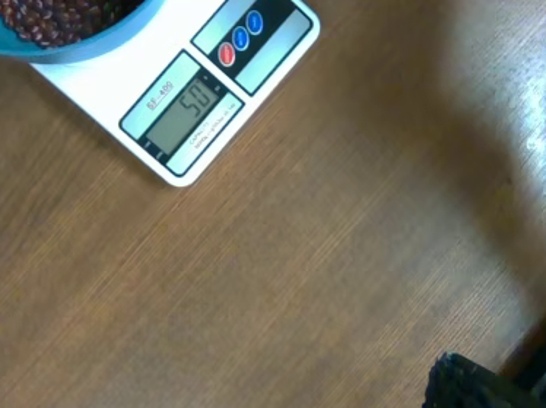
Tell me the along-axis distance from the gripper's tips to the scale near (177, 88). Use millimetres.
It's 248 millimetres.
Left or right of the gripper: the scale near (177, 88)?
Hmm, left.
